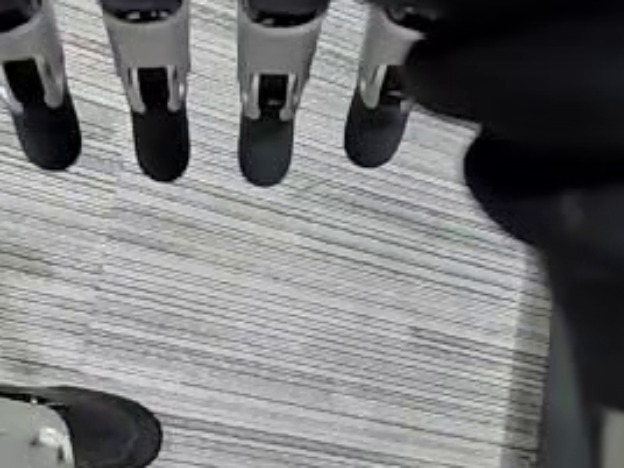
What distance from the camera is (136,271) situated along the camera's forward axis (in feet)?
2.108

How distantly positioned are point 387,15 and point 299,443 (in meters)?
0.606

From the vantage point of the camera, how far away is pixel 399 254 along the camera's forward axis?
0.742 m

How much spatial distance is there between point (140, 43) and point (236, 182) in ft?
1.762

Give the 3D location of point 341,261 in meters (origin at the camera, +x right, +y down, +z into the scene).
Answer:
(0.028, 0.028, 0.718)

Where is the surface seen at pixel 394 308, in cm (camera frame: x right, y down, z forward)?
(8.2, 7.5, 73.1)

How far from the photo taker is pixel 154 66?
167 mm

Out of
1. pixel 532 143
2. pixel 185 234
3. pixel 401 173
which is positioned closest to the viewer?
pixel 532 143

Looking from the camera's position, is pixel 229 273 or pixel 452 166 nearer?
pixel 229 273

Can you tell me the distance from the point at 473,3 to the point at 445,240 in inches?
28.37

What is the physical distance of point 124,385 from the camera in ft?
2.037

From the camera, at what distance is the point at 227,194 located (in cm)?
68.6

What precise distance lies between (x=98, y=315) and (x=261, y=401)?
6.67 inches

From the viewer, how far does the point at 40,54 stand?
152mm

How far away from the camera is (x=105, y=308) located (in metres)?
0.627

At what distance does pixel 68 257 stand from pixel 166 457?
0.197 metres

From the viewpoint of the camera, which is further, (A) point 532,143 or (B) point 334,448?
(B) point 334,448

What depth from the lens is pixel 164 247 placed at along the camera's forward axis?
2.150 feet

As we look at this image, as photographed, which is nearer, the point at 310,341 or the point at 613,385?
the point at 613,385

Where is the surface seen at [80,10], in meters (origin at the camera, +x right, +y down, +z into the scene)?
(-0.206, -0.196, 0.664)

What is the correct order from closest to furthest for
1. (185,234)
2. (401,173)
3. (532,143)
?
(532,143)
(185,234)
(401,173)

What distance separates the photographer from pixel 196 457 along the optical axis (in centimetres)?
63.3

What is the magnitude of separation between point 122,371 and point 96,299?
6.7cm
